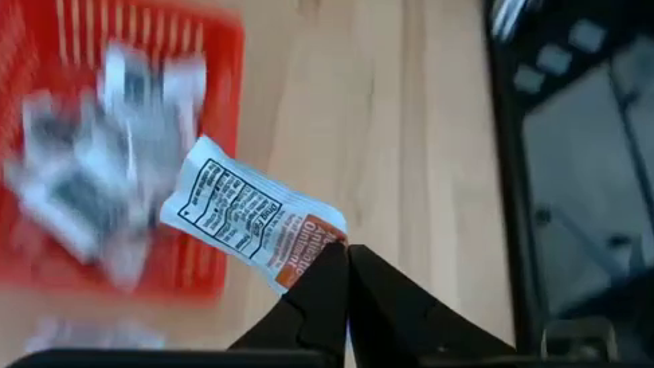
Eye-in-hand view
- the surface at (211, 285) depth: 17.2 cm
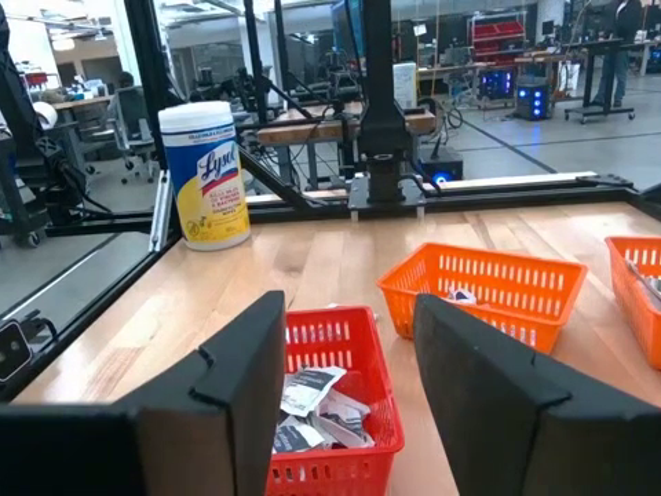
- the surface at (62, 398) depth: 39.1 cm
